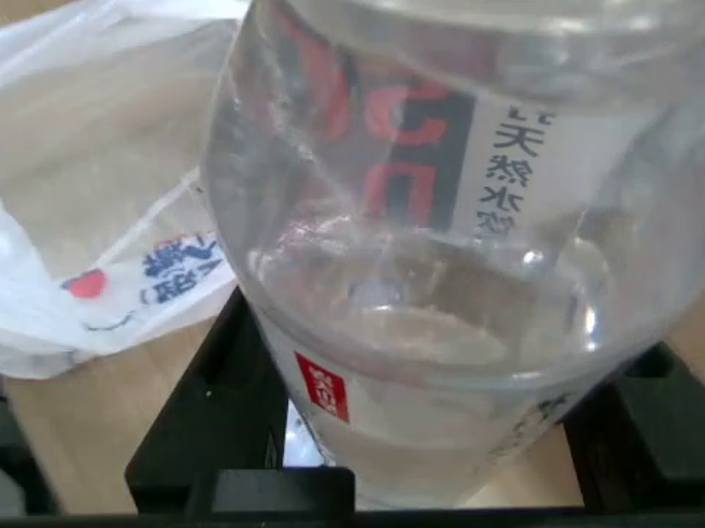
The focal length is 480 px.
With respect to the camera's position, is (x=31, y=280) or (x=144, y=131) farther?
(x=144, y=131)

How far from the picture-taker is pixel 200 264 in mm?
398

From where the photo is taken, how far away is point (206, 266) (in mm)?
396

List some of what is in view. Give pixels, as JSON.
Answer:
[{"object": "bottle", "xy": [473, 250]}, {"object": "shopping bag", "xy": [47, 250]}]

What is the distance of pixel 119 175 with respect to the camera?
1.431 ft

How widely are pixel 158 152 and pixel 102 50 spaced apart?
11.0 centimetres

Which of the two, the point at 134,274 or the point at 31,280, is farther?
the point at 134,274

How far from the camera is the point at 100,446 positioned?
344 mm

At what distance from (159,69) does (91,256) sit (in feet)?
0.551

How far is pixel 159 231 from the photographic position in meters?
0.413

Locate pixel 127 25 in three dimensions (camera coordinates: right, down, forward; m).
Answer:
(-0.164, -0.174, 0.351)

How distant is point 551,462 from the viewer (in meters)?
0.379

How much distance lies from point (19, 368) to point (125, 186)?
172 mm

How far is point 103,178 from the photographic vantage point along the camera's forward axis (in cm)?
43.4

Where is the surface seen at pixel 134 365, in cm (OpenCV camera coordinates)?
(-16.5, 7.7, 36.8)

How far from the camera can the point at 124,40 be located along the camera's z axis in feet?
1.177

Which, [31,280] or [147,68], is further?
[147,68]

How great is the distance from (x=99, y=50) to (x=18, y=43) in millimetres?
50
